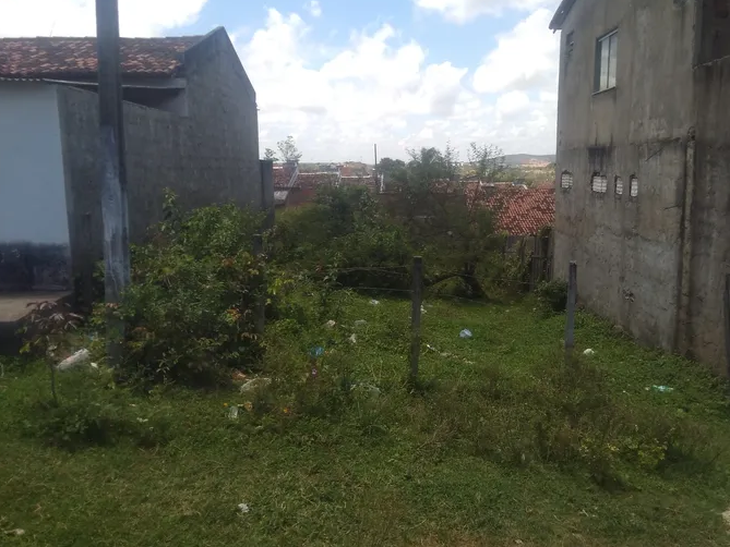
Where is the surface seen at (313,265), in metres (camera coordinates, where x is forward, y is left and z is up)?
(13.80, 1.04, 0.17)

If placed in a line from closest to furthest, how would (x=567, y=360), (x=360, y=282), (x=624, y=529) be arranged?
(x=624, y=529), (x=567, y=360), (x=360, y=282)

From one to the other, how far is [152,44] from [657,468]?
14819 millimetres

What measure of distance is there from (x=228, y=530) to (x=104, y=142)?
177 inches

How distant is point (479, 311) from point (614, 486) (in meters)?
8.47

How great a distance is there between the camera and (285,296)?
899cm

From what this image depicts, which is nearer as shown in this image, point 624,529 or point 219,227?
point 624,529

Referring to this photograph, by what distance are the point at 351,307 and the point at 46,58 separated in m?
8.72

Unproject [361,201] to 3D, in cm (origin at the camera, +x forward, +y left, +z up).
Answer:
(1704, 7, 185)

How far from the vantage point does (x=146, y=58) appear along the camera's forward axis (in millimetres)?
14861

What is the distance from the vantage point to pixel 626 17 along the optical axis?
34.6 ft

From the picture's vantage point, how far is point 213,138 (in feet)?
52.7

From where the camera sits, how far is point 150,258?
7.99 metres

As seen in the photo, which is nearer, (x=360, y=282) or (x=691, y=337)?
(x=691, y=337)

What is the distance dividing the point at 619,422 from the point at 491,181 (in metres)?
12.6

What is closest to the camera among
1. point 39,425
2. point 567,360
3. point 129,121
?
point 39,425

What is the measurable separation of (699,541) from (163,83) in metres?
13.2

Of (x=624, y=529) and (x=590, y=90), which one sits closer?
(x=624, y=529)

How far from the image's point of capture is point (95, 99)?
9.73 meters

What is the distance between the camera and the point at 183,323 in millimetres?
6903

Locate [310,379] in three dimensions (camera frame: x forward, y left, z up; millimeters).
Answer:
(6154, 495, -975)

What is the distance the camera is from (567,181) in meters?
14.0

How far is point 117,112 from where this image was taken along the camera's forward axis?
23.1ft
